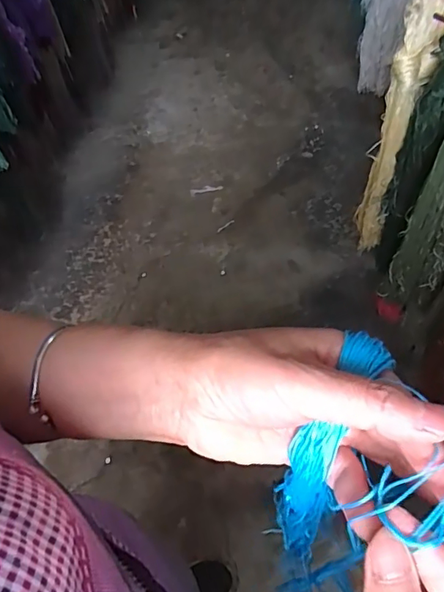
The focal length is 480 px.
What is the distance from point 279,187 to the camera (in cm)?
166.2

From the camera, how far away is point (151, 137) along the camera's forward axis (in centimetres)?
194.2

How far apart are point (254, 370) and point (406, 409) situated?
0.065m

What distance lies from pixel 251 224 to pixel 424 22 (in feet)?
3.447

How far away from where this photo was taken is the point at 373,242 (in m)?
1.019

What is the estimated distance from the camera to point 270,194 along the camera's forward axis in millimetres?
1652

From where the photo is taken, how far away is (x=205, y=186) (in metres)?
1.753

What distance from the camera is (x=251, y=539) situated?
45.86 inches

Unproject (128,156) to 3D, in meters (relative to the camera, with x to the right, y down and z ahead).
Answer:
(-0.374, -0.559, 1.875)

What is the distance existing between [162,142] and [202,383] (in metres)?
1.785

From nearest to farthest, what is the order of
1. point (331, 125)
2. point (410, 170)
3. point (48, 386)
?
point (48, 386)
point (410, 170)
point (331, 125)

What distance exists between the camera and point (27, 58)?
1219mm

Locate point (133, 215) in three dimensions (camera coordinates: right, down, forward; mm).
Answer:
(-311, -288, 1695)

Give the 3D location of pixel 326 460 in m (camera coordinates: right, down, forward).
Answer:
(0.052, 0.080, 0.249)

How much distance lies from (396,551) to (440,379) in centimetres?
58.8

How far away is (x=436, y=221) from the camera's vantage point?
0.710 metres

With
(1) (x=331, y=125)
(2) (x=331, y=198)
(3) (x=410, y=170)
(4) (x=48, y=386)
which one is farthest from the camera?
(1) (x=331, y=125)

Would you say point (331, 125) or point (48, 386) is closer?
point (48, 386)

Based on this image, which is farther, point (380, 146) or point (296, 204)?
point (296, 204)

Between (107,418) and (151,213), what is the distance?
1456 mm

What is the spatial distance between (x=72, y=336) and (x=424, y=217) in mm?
609

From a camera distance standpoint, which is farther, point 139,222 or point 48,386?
point 139,222

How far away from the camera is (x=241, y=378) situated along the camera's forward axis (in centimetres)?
22.3
